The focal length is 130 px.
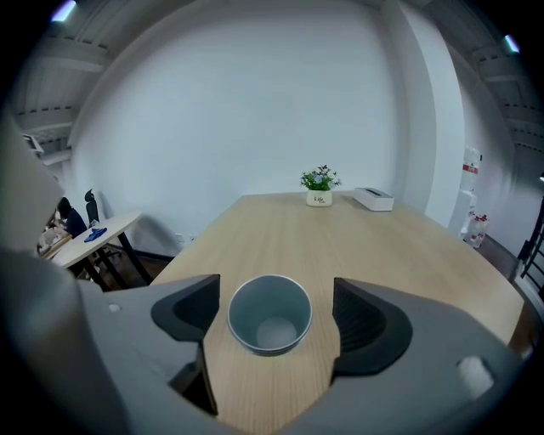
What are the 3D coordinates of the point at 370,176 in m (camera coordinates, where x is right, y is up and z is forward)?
(0.682, 0.284, 0.755)

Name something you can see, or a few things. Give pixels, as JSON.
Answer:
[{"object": "grey-blue cup", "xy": [269, 313]}]

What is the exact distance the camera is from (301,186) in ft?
2.77

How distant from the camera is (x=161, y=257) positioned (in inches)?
50.94

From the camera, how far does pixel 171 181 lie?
2.965 ft

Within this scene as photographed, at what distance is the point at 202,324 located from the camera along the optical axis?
5.7 centimetres

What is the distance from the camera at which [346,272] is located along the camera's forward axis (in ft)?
0.78

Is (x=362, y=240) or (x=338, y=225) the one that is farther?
(x=338, y=225)

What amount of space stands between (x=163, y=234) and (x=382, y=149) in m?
2.11

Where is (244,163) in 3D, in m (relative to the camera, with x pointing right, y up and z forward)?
(-0.193, 0.356, 0.812)

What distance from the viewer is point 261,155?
0.78 metres

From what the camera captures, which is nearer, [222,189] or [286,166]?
[286,166]

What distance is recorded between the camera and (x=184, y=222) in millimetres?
1052

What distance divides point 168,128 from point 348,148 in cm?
133.2

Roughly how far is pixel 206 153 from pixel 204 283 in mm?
982

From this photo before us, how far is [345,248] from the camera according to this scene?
1.006 feet

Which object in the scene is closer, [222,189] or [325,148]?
[325,148]

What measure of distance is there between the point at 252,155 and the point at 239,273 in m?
0.74
